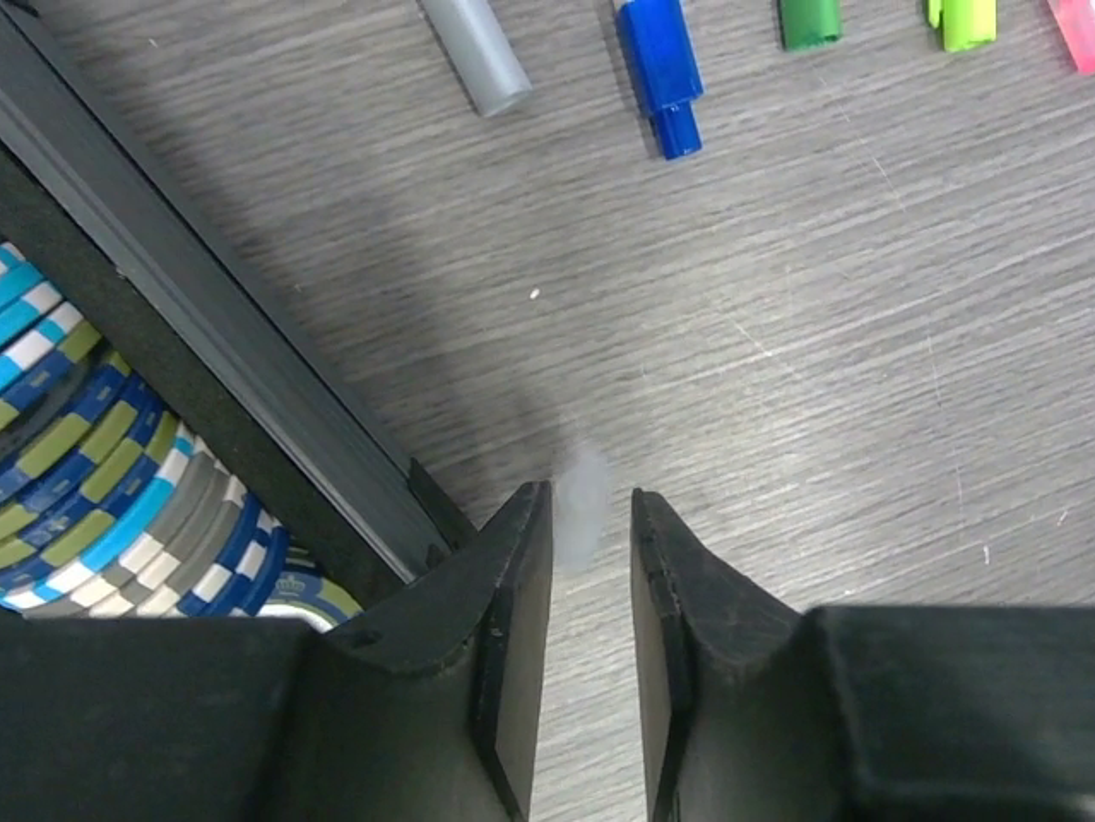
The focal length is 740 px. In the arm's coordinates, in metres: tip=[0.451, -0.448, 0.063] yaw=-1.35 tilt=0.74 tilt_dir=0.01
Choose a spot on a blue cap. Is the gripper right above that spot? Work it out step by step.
Blue cap: at (668, 43)
Where the gripper would land: (564, 466)
Gap right in the picture ≈ 0.020 m
Gap up in the picture ≈ 0.093 m
Picture right, in the arm's axes = (cos(yaw), sin(yaw)) = (cos(-1.35), sin(-1.35)) = (0.219, -0.976)
Picture up, in the arm's axes = (-sin(yaw), cos(yaw)) = (0.976, 0.219)
Move = gap right × picture right + gap up × picture up = 0.020 × (0.219, -0.976) + 0.093 × (0.976, 0.219) = (0.095, 0.001) m
Target = tip + move = (0.451, -0.448) + (0.095, 0.001) = (0.546, -0.447) m
Length of the move = √(0.095² + 0.001²) = 0.095 m
Lined up (within 0.02 m)? 0.095 ≥ 0.02, so no
